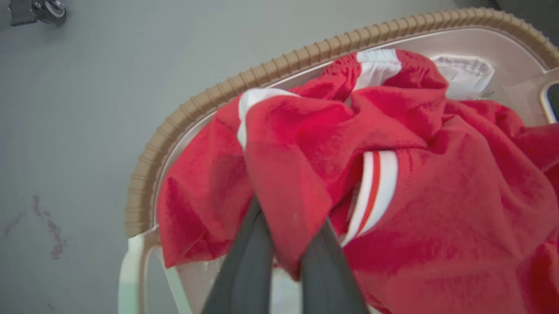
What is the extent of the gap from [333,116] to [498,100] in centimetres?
17.1

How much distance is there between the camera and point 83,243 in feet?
0.739

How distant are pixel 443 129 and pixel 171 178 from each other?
0.144 meters

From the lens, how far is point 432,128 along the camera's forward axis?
11.4 cm

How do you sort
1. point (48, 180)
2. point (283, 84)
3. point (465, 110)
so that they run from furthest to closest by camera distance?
point (48, 180) > point (465, 110) > point (283, 84)

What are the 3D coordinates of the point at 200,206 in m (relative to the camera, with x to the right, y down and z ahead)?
(-0.037, 0.026, 0.096)

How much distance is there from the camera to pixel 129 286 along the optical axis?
0.084m

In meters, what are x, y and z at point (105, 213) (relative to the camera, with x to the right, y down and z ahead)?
(-0.200, 0.074, 0.231)

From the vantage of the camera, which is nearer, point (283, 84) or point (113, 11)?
point (283, 84)

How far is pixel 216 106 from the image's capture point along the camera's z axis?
113mm

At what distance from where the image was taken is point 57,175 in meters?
0.232

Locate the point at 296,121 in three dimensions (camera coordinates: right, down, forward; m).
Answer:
(0.007, -0.012, 0.094)

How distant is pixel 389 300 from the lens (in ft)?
0.377

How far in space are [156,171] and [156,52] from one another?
0.739ft

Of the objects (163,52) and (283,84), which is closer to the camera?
(283,84)

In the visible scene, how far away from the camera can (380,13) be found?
294 millimetres

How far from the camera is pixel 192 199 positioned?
0.095 m

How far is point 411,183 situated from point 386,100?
0.144ft

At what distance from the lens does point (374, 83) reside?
110 mm

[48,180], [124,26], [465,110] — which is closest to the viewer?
[465,110]

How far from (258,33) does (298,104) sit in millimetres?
228

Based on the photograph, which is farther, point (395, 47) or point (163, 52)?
point (163, 52)

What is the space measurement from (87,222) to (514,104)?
42.9cm
